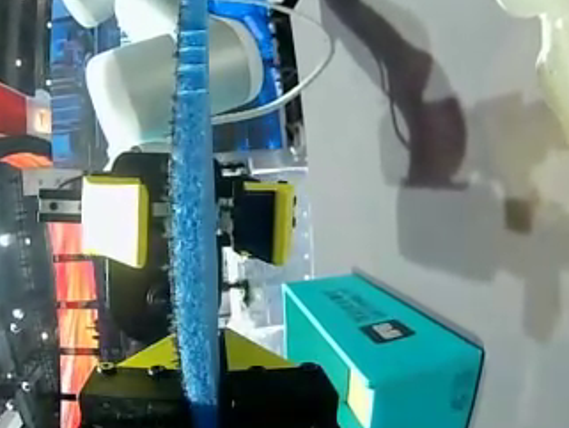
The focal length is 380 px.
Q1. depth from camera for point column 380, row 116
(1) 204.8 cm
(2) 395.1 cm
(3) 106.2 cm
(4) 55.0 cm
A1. 4

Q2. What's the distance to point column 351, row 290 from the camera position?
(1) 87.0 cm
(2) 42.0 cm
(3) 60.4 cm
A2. 3

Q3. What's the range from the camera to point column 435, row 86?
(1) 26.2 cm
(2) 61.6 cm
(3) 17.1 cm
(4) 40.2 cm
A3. 4

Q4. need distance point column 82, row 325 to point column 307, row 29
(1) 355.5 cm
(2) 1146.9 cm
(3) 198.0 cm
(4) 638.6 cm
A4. 4

